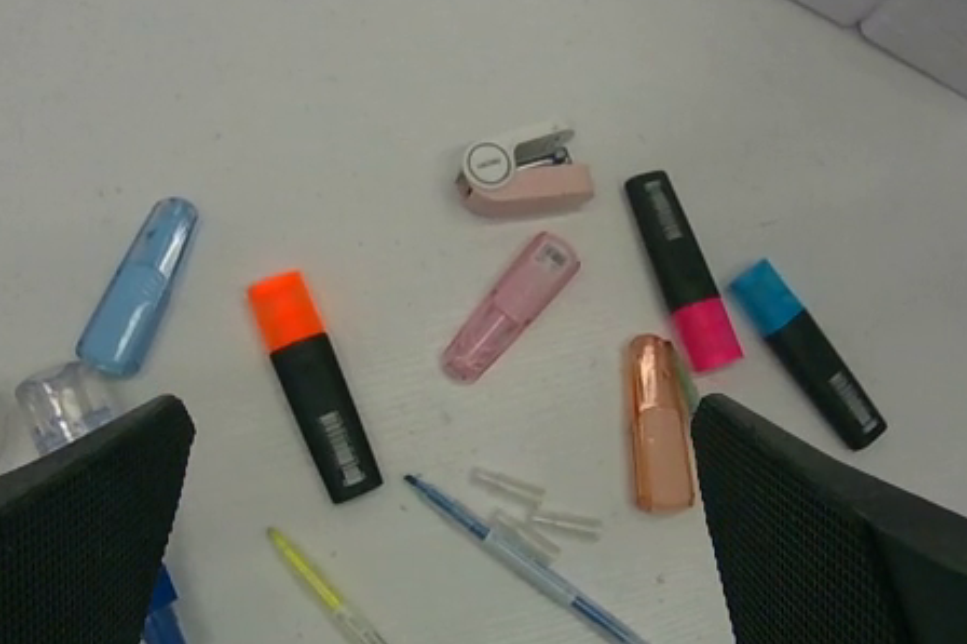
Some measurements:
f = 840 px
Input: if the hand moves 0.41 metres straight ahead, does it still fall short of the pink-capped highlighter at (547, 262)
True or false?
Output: False
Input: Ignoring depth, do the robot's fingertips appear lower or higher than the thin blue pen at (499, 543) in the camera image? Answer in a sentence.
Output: In the camera image, the robot's fingertips appear higher than the thin blue pen at (499, 543).
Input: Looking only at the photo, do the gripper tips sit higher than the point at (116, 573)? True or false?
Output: True.
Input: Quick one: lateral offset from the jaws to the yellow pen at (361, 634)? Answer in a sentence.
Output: The off-center distance of the yellow pen at (361, 634) from the gripper centerline is 0.04 metres to the left.
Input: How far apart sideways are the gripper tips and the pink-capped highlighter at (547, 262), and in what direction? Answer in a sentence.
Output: The side offset from the fingertips to the pink-capped highlighter at (547, 262) works out to 0.04 metres to the right.
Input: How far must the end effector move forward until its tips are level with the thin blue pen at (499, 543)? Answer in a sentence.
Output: The gripper's remaining advance to be level with the thin blue pen at (499, 543) is 0.09 metres.
